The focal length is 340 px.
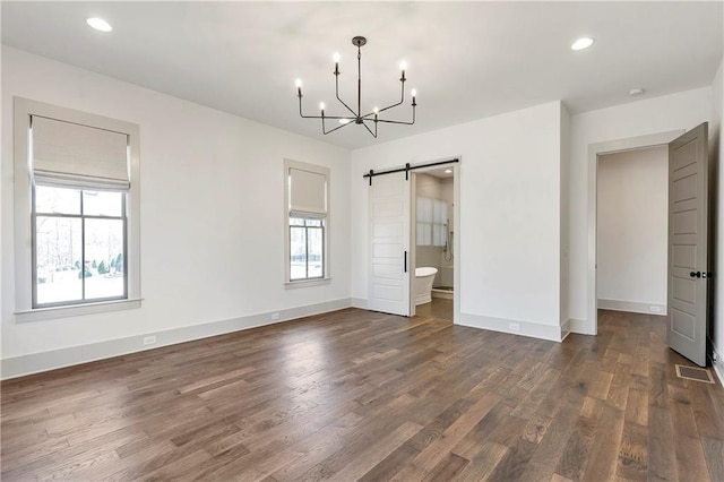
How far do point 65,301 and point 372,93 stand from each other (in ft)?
13.7

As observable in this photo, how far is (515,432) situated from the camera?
2326 mm

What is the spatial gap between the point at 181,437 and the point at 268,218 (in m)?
3.60

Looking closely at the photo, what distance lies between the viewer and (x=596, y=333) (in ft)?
15.8

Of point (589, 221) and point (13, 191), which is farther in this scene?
point (589, 221)

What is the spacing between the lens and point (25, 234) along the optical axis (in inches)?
130

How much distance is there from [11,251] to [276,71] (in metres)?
3.12

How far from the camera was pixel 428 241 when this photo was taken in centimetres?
889

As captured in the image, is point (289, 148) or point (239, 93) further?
point (289, 148)

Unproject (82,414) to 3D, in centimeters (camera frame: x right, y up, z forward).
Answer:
(-213, -132, 259)

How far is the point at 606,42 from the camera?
310 centimetres

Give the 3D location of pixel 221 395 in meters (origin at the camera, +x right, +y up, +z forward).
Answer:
(-1.20, -1.32, 2.90)

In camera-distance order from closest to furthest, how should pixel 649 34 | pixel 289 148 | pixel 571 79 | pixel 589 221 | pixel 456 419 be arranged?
pixel 456 419, pixel 649 34, pixel 571 79, pixel 589 221, pixel 289 148

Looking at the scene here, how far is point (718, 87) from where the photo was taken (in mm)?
3600

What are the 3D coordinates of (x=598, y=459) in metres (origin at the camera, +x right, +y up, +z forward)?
(1.42, -1.31, 2.04)

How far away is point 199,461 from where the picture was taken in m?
2.02

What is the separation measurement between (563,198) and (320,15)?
151 inches

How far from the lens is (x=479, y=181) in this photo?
5.21 metres

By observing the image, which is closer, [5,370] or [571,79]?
[5,370]

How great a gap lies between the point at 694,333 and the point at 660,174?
3734 mm

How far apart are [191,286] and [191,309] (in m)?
0.30

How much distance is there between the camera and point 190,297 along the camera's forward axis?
4.52m

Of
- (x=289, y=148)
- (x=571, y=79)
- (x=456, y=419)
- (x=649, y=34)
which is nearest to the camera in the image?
(x=456, y=419)
